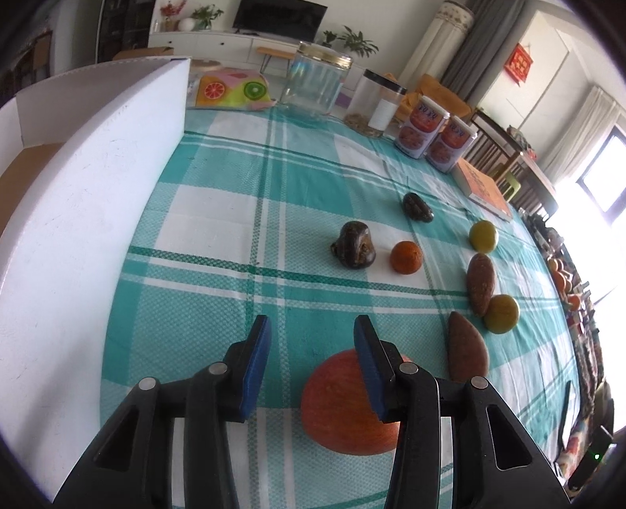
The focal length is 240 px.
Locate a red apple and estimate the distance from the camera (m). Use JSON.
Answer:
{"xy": [345, 408], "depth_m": 0.088}

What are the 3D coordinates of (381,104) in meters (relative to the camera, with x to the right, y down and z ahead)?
(0.119, -0.260, 0.354)

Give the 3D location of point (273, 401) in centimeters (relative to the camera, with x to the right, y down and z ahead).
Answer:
(-2.4, 8.9, 12.8)

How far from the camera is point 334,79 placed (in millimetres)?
305

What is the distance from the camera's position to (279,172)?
0.828ft

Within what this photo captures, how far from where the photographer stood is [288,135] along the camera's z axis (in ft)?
1.005

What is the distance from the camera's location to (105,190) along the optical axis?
0.315 feet

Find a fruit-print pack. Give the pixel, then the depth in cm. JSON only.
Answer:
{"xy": [233, 89], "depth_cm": 28.4}

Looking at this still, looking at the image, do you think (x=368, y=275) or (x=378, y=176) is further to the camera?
(x=378, y=176)

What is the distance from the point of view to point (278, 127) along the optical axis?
1.030 feet

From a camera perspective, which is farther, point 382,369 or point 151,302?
point 151,302

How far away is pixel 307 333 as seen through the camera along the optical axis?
0.533 feet

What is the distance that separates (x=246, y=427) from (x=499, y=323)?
0.887 feet

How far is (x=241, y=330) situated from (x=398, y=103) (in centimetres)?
43.4

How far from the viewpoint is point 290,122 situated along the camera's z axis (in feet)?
1.087

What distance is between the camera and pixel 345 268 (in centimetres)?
20.7

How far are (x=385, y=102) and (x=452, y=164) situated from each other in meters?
0.200

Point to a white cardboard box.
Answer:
(96, 186)

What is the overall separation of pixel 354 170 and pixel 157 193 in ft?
0.781

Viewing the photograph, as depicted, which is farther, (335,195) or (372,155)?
(372,155)

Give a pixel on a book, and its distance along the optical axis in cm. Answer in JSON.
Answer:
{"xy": [486, 188], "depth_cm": 46.9}
